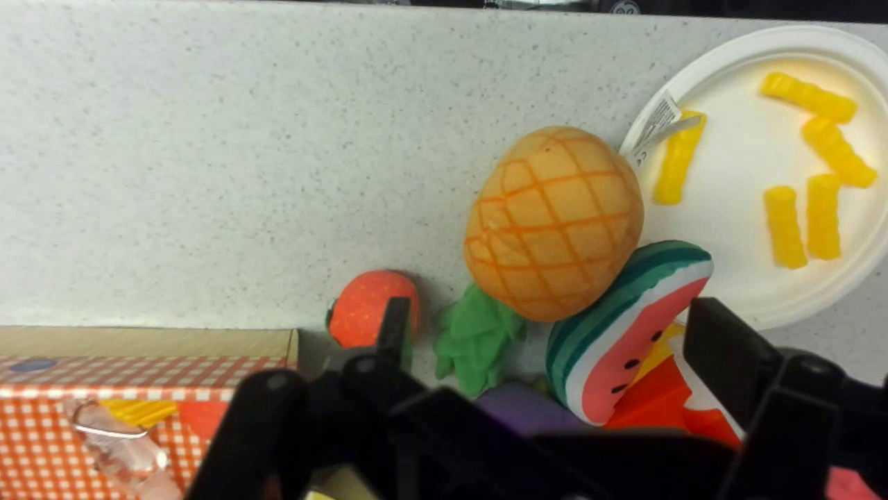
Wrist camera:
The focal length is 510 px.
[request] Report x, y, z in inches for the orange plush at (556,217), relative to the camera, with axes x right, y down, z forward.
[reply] (1.9, -0.6, 8.8)
